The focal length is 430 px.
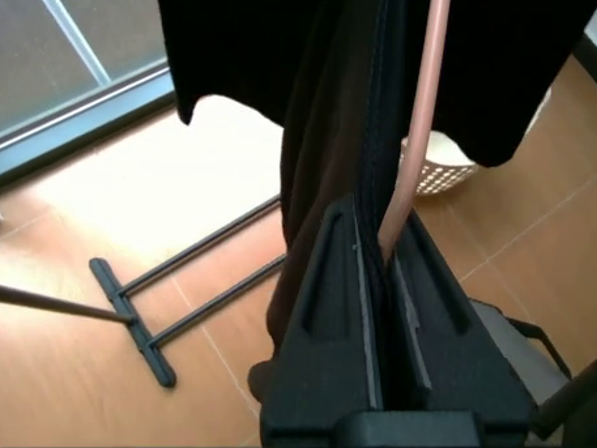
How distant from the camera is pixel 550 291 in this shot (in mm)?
1315

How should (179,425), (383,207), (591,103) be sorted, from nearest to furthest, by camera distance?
(383,207), (179,425), (591,103)

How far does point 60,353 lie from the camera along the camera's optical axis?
3.978 feet

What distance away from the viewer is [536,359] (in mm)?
990

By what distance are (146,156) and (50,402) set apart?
754 mm

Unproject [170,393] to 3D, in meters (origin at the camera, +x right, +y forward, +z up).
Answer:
(-0.351, 1.189, -0.471)

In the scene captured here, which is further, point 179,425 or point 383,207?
point 179,425

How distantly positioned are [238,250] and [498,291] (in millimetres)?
844

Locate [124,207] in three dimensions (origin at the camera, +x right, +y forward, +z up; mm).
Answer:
(-528, 1341, 52)

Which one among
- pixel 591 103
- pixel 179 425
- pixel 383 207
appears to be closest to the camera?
pixel 383 207

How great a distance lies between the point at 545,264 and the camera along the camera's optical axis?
1343mm

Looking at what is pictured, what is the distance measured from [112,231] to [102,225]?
1.51 inches

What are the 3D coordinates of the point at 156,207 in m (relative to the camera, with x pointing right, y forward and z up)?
(-0.435, 1.344, 0.052)

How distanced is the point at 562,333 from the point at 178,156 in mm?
1372

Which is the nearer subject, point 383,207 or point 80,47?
point 383,207

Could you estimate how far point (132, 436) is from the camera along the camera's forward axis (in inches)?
45.36

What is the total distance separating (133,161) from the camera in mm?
1388

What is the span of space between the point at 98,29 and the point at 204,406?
3.493ft

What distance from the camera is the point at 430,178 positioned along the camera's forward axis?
1.207m

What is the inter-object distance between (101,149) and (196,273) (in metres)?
0.514

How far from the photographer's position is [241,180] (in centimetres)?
137.8

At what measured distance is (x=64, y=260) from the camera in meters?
1.286
